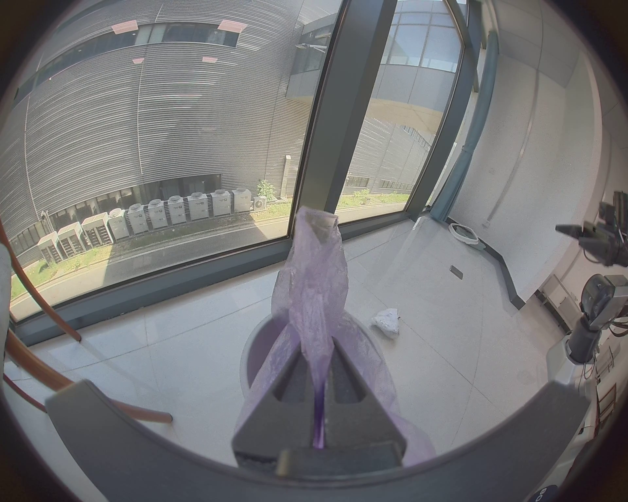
Between the point at column 390, row 239 and the point at column 424, row 214, the one that comes first in depth is the point at column 390, row 239.
The point at column 373, row 237 is at a depth of 109.9cm.
The distance from the camera to the point at column 455, row 155 minus the distance to the point at column 417, row 158 comes out to 39.7cm.
The camera sees the point at column 237, row 109 at a depth of 36.2cm.
From where the picture was taken, the point at column 284, row 254 is about 71.7cm away.
Measured in 3D, the distance from the point at column 390, row 239 to the point at column 455, row 155 is 176.4cm.
The 3D distance between the point at column 417, row 158 and the point at column 373, row 237 comes to 85.2cm.
